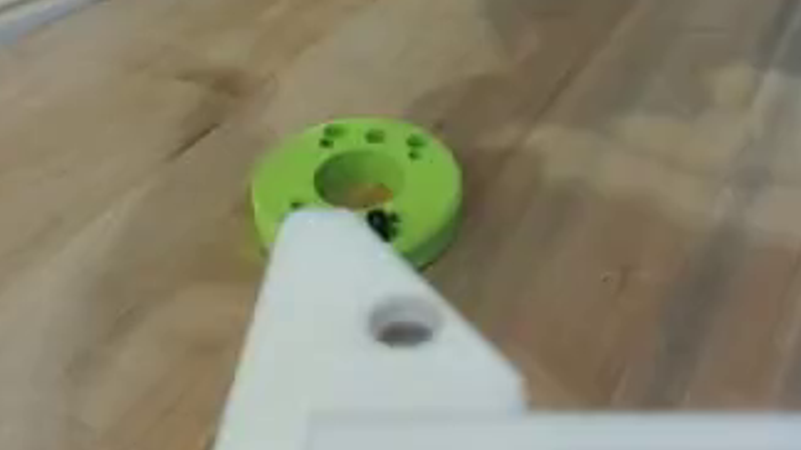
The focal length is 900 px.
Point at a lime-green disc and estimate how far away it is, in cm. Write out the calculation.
Pixel: (369, 166)
Endpoints: (254, 176), (460, 200)
Apparent size = √((460 − 254)² + (200 − 176)²) = 207 px
Physical size ≈ 8.8 cm
Depth = focal length × physical size ÷ apparent size = 900 × 8.8 ÷ 207 = 38.3 cm
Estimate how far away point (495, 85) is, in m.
0.476
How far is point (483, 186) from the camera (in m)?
0.413
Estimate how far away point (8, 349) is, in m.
0.329
